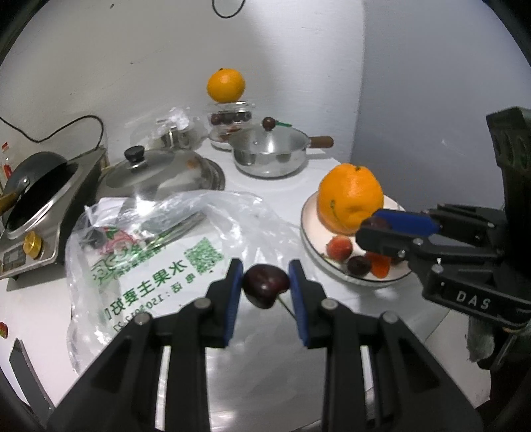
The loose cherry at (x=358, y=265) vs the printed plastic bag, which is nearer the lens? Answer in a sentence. Depth-wise, of the loose cherry at (x=358, y=265) and the printed plastic bag, the nearer is the loose cherry.
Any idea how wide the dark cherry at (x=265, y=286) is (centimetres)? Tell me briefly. Edge to edge, the dark cherry at (x=265, y=286) spans 2.6cm.
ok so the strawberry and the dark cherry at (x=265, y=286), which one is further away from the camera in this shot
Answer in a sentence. Between the strawberry and the dark cherry at (x=265, y=286), the object deeper in the scene is the strawberry.
